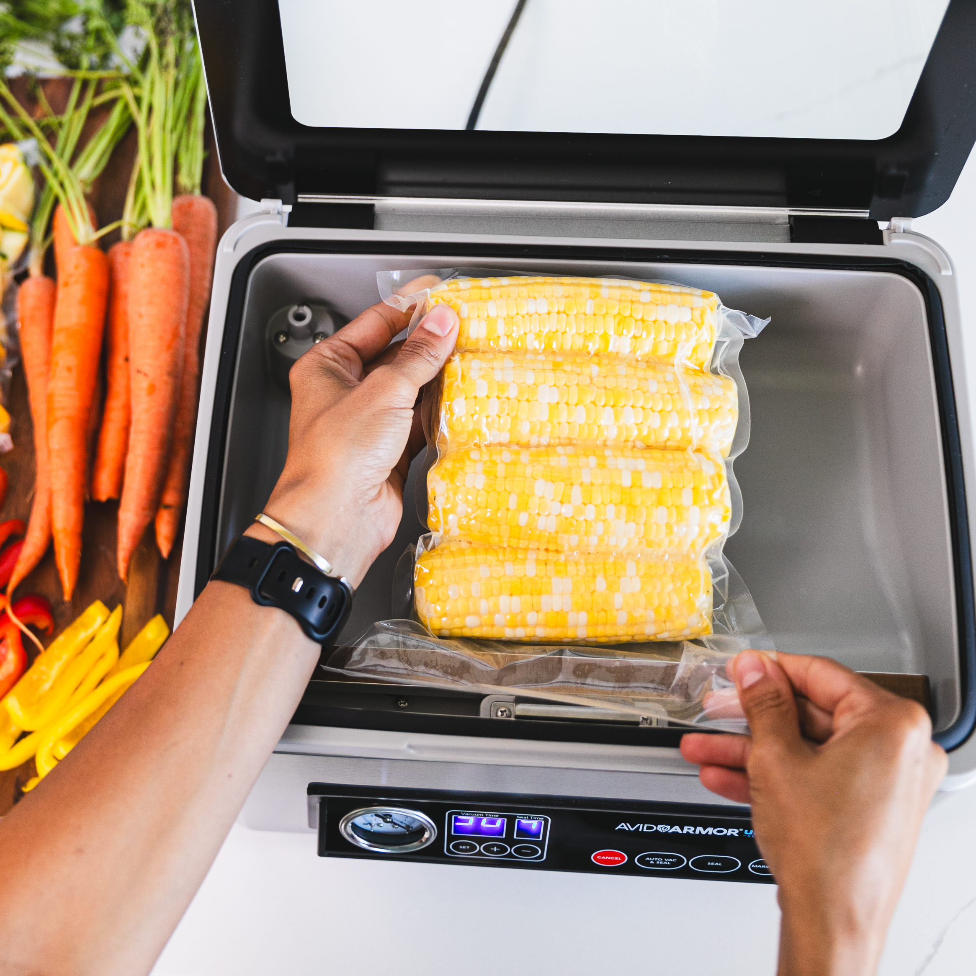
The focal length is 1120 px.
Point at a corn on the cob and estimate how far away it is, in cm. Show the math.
Pixel: (561, 593)
Edge pixels: (415, 591), (710, 600)
Size in pixels = sqrt((710 - 415)**2 + (600 - 591)**2) = 295 px
True size ~ 13.8 cm
Distance = focal length * true size / size in pixels = 1120 * 13.8 / 295 = 52.4 cm
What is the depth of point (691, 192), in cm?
57.1
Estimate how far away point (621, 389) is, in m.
0.54
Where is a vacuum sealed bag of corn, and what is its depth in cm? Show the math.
Pixel: (575, 497)
Edge pixels: (562, 699), (591, 279)
Size in pixels = sqrt((591 - 562)**2 + (699 - 279)**2) = 421 px
True size ~ 20.2 cm
Distance = focal length * true size / size in pixels = 1120 * 20.2 / 421 = 53.7 cm
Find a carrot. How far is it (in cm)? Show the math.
Pixel: (73, 388)
Edge pixels: (61, 207), (64, 593)
Size in pixels = sqrt((64 - 61)**2 + (593 - 207)**2) = 386 px
True size ~ 24.3 cm
Distance = focal length * true size / size in pixels = 1120 * 24.3 / 386 = 70.5 cm
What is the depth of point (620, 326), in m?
0.55
